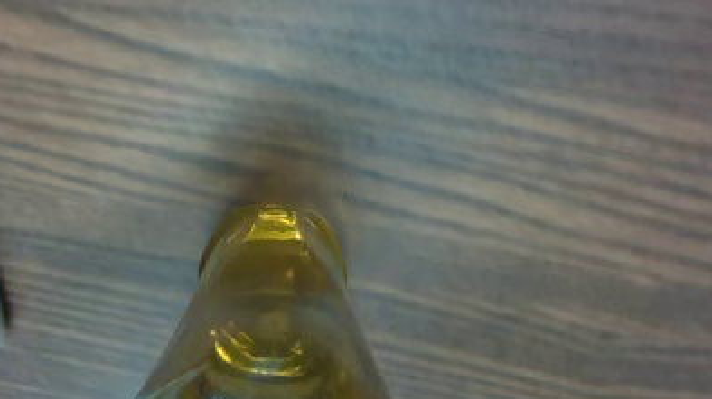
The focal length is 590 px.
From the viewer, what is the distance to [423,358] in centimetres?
20.0

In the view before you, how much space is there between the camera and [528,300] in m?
0.20

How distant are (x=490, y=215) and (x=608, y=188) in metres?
0.04

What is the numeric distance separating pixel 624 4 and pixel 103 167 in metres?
0.17

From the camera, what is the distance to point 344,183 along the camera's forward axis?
0.19 meters

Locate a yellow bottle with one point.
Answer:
(273, 338)

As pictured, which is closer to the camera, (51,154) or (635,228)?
(51,154)

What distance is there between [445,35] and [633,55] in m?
0.06

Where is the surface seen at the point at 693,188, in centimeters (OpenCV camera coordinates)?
(10.8, -0.3, 20.5)

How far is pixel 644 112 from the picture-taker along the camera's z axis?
201 millimetres

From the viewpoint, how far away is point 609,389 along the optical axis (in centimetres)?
20.8

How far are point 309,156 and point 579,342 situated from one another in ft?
0.36

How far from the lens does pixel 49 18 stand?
0.18m

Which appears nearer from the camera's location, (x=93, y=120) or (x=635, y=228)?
(x=93, y=120)

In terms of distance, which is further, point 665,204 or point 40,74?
point 665,204

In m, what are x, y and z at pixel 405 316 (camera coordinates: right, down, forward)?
(0.016, 0.040, 0.198)

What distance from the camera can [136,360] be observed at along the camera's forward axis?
190 mm

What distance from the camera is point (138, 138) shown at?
184 mm
